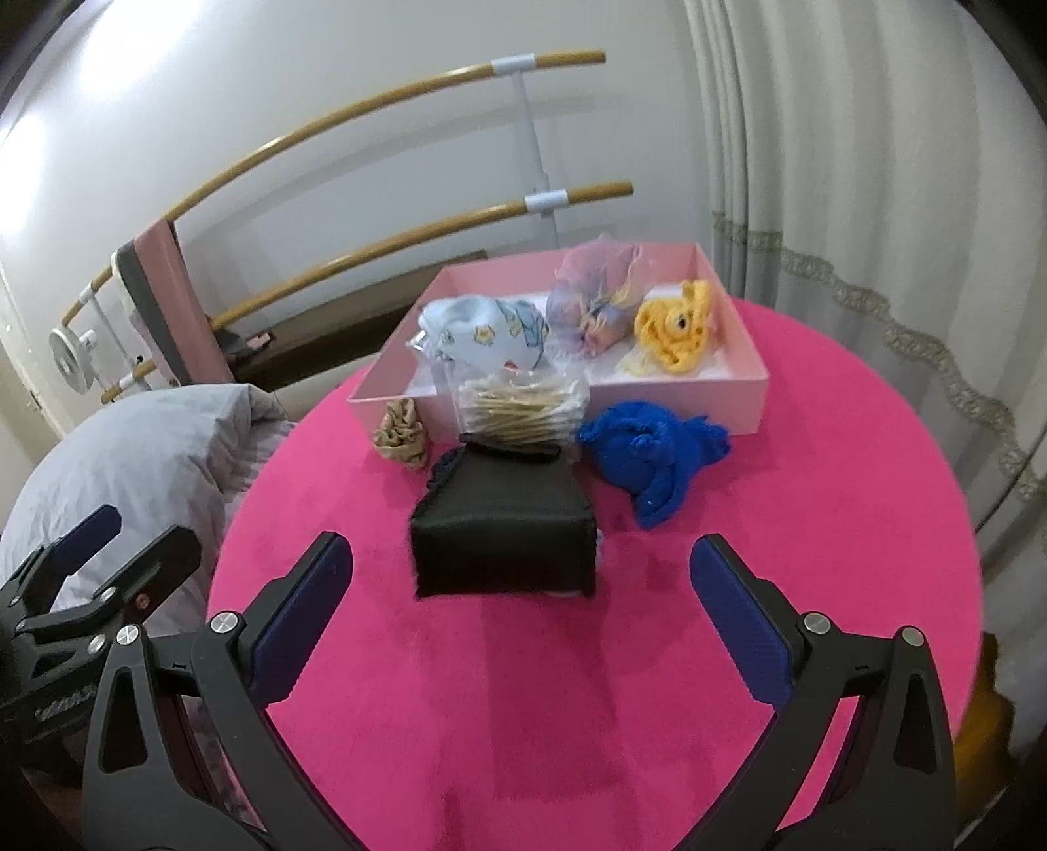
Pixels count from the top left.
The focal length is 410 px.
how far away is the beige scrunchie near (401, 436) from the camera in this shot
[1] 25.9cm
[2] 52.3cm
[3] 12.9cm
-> 1
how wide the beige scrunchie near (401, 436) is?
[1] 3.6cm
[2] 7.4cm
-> 1
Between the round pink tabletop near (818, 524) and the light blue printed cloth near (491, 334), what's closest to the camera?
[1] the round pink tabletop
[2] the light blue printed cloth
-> 1
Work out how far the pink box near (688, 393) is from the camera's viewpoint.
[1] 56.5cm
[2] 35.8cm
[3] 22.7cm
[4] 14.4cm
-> 3
